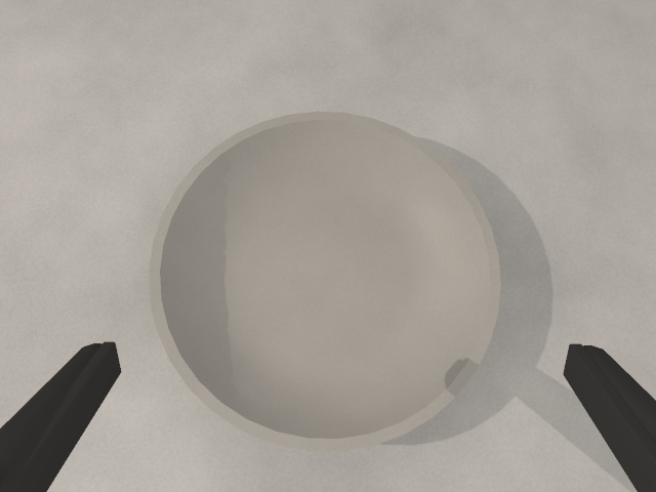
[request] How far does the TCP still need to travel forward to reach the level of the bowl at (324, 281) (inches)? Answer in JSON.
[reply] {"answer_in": 2.9}
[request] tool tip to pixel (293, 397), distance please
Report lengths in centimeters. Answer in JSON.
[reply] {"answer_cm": 6.7}
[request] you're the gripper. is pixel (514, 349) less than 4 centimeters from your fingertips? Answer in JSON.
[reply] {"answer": false}
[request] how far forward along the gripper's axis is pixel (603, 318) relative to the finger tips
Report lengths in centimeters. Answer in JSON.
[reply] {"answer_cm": 7.4}
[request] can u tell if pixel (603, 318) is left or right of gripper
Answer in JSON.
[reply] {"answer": "right"}
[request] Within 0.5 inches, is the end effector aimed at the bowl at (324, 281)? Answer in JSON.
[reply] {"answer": false}
